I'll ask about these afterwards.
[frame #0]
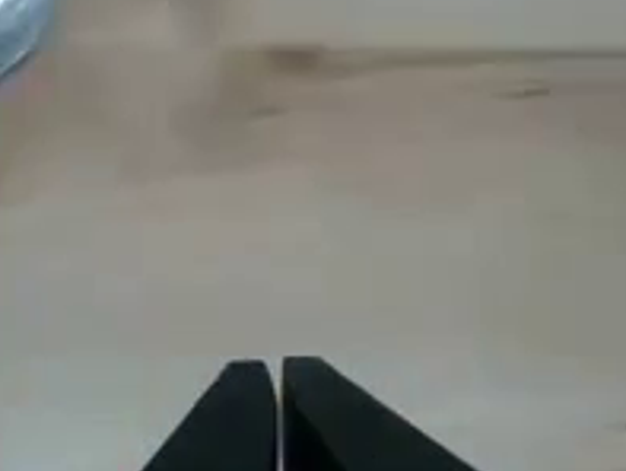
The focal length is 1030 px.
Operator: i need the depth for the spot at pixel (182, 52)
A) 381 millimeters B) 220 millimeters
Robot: B) 220 millimeters
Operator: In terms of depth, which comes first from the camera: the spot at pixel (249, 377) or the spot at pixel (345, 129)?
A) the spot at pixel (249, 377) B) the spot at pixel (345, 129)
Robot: A) the spot at pixel (249, 377)
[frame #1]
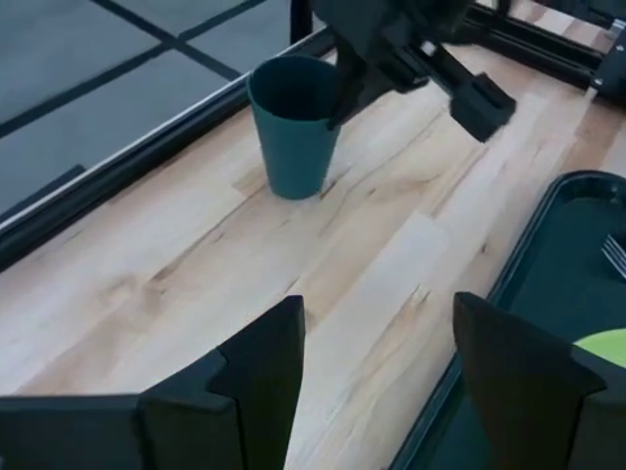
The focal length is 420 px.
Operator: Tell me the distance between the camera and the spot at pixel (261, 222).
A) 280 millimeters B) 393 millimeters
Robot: B) 393 millimeters
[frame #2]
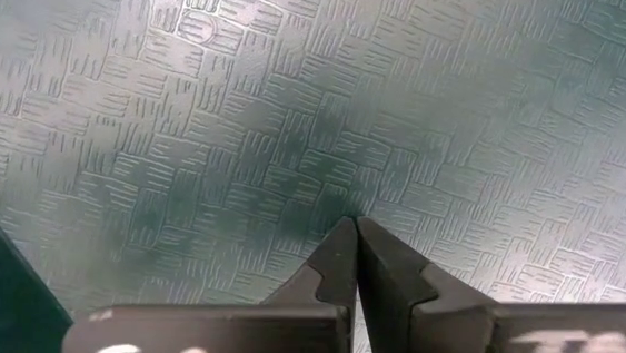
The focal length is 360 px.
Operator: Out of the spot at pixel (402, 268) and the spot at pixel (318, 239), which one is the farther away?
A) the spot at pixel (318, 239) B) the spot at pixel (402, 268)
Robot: A) the spot at pixel (318, 239)
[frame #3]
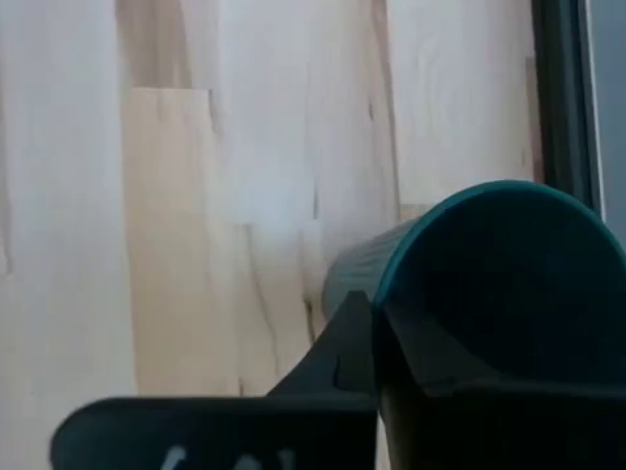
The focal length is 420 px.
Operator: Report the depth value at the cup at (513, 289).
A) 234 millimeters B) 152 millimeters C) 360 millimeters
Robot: B) 152 millimeters
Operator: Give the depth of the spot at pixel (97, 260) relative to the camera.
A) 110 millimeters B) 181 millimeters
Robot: B) 181 millimeters
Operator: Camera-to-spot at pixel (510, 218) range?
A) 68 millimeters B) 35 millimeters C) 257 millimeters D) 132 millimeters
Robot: D) 132 millimeters
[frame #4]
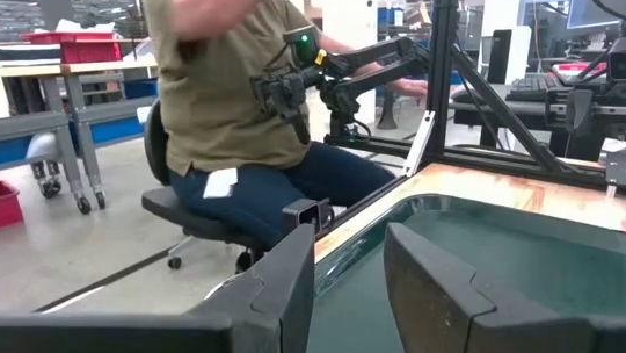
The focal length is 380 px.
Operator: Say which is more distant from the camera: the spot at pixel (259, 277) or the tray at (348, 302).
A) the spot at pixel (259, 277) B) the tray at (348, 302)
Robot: B) the tray at (348, 302)
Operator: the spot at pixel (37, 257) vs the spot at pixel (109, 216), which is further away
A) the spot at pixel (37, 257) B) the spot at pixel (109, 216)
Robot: B) the spot at pixel (109, 216)
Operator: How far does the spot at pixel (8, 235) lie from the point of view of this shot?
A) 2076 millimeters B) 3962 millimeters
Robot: A) 2076 millimeters
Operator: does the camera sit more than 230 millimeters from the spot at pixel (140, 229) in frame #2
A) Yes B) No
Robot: B) No
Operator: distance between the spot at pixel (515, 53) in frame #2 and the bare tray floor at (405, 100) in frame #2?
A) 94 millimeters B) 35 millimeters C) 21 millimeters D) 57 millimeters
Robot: B) 35 millimeters
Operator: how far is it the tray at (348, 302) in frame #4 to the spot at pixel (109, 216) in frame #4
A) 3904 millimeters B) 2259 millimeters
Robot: B) 2259 millimeters
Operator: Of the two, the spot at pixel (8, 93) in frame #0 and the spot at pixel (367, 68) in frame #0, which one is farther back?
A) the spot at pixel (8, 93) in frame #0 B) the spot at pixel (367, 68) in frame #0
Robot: B) the spot at pixel (367, 68) in frame #0
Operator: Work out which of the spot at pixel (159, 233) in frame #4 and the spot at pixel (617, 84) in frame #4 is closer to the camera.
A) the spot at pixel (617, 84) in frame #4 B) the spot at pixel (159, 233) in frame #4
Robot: A) the spot at pixel (617, 84) in frame #4
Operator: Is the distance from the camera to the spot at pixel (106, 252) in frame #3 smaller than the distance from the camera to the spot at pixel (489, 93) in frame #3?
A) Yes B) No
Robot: A) Yes
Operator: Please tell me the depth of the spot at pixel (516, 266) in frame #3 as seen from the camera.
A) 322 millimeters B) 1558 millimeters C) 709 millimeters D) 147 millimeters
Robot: D) 147 millimeters
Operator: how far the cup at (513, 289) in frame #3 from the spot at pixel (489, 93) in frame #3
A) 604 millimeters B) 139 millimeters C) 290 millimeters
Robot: B) 139 millimeters
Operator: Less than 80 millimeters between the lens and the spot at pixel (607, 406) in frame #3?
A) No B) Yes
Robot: B) Yes
